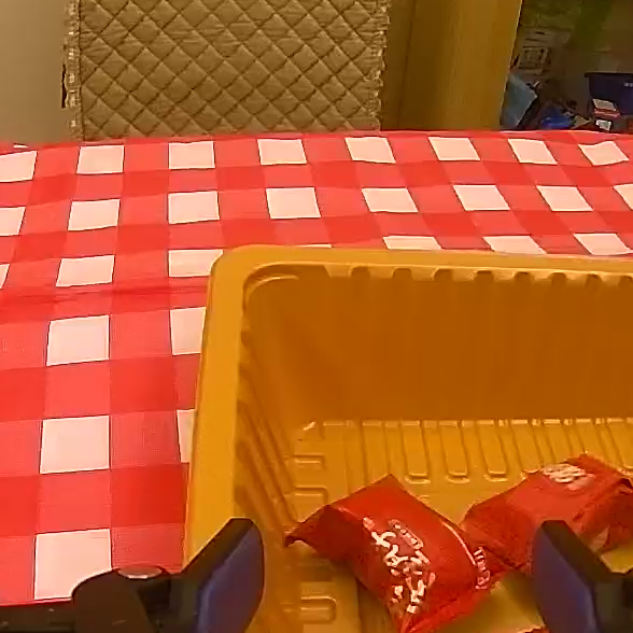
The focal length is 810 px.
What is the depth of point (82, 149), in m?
0.46
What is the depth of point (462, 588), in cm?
24.0
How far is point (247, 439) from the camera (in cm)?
23.9
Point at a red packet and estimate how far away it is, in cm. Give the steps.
Pixel: (401, 551)
Edges: (331, 503), (468, 611)
Span in pixels = sqrt((468 - 331)^2 + (611 - 503)^2) = 174 px
Actual span: about 5.5 cm
Distance from the camera = focal length * actual span / span in pixels = 810 * 5.5 / 174 = 25.6 cm
